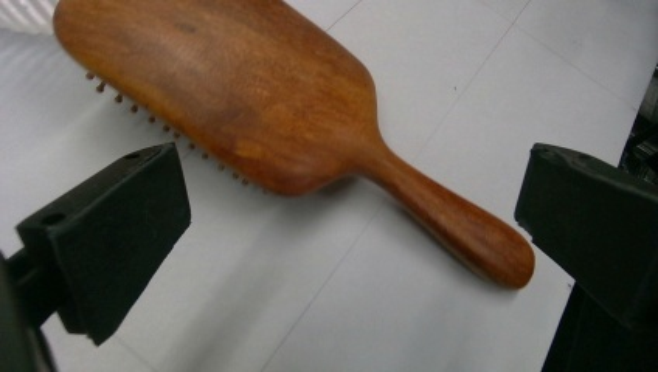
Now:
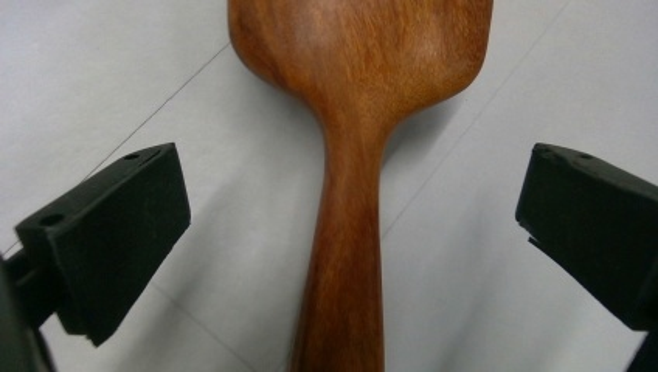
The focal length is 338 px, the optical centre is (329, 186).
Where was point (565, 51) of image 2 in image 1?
[457, 143]
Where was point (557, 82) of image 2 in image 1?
[453, 166]
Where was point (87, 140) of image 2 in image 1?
hidden
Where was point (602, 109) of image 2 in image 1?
[490, 184]
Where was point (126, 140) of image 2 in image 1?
hidden
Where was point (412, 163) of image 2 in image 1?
[343, 232]
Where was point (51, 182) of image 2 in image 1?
hidden
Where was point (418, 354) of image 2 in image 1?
out of view
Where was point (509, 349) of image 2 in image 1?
out of view
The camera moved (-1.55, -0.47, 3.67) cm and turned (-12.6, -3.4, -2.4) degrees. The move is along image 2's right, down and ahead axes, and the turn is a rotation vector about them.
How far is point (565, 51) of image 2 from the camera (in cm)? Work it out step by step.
In image 1: (457, 143)
Lens distortion: small
With the camera's turn undone = (457, 143) rotated by (12.6, 3.4, 2.4) degrees = (492, 68)
Disparity in x = 492 - 565 = -73 px
Pixels from centre = 492 - 329 = 163 px
Depth = (focal length * move right - pixels from centre * move ahead) / disparity = (338 * (-1.55) - 163 * 3.67) / (-73) = (-523.9 - 598.21) / (-73) = -1122.11 / (-73) = 15.4 cm
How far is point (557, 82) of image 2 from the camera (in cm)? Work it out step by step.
In image 1: (453, 166)
Lens distortion: small
With the camera's turn undone = (453, 166) rotated by (12.6, 3.4, 2.4) degrees = (484, 94)
Disparity in x = 484 - 557 = -73 px
Pixels from centre = 484 - 329 = 155 px
Depth = (focal length * move right - pixels from centre * move ahead) / disparity = (338 * (-1.55) - 155 * 3.67) / (-73) = (-523.9 - 568.85) / (-73) = -1092.75 / (-73) = 15.0 cm
